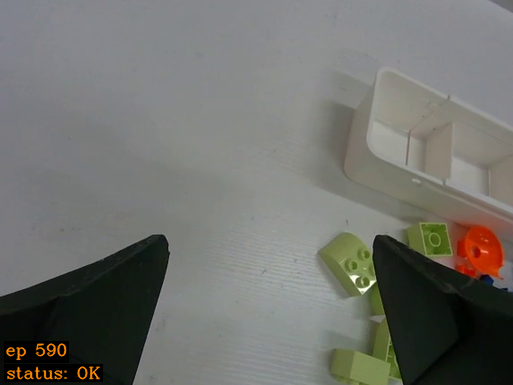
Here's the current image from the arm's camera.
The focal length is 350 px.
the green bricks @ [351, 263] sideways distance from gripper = 58 mm right
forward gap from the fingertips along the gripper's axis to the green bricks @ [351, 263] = 62 mm
